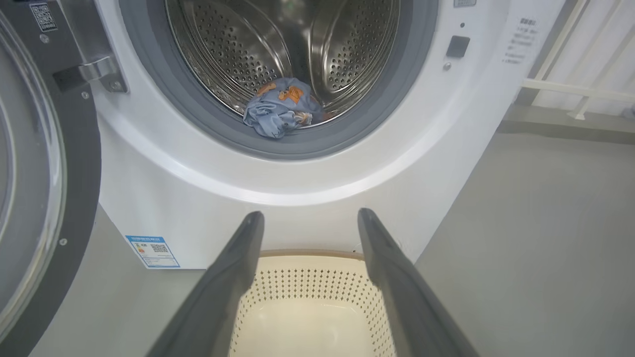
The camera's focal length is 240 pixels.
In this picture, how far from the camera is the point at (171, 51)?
Around 27.3 cm.
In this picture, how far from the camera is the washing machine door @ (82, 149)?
Around 22.7 cm.
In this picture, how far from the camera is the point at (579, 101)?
Around 118.5 cm.
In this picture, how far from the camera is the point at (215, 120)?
Around 30.8 cm.
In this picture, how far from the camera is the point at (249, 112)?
Around 35.7 cm.
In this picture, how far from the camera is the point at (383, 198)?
Around 38.1 cm.
